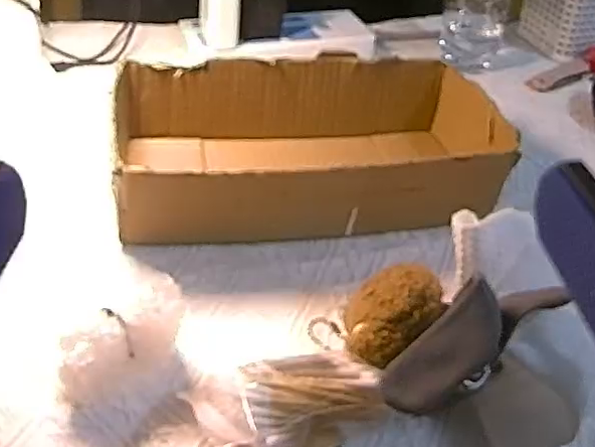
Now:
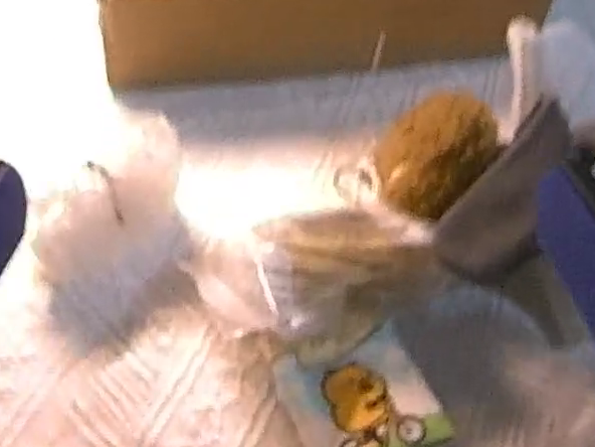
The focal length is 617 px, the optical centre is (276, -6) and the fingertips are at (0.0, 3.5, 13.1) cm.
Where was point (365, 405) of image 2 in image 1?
out of view
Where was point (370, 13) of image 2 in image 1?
[345, 192]
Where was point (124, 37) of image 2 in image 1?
[135, 205]
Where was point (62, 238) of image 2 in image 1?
[85, 369]
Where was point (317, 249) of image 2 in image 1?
[290, 386]
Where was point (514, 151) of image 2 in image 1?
[451, 313]
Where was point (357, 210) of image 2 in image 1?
[325, 356]
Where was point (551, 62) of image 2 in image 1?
[488, 245]
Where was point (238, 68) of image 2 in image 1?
[232, 233]
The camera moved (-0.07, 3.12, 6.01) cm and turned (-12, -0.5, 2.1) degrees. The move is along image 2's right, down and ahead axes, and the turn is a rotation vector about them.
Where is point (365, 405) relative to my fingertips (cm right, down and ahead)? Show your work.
Match in image 1: out of view, so can't triangulate
Depth by eye ≈ 16.2 cm
Right of the camera ≈ 2.8 cm
Down from the camera ≈ 13.0 cm
From the fingertips = (right, down, depth) - fingertips = (2.8, 13.0, 16.2) - (0.0, 3.5, 13.1) = (2.8, 9.5, 3.1) cm
If I closed now, would that point be between the fingertips? no
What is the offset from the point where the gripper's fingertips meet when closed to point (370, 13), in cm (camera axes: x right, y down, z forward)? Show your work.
Match in image 1: (345, 192)
Lens distortion: too large to triangulate
Depth by eye ≈ 31.1 cm
Right of the camera = (x - centre x) × depth / focal length = (370 - 276) × 31.1 / 617 = 4.7 cm
Down from the camera = (y - centre y) × depth / focal length = (13 - (-6)) × 31.1 / 617 = 1.0 cm
From the fingertips = (right, down, depth) - fingertips = (4.7, 1.0, 31.1) - (0.0, 3.5, 13.1) = (4.7, -2.5, 18.0) cm
If I closed now, would that point be between the fingertips? no
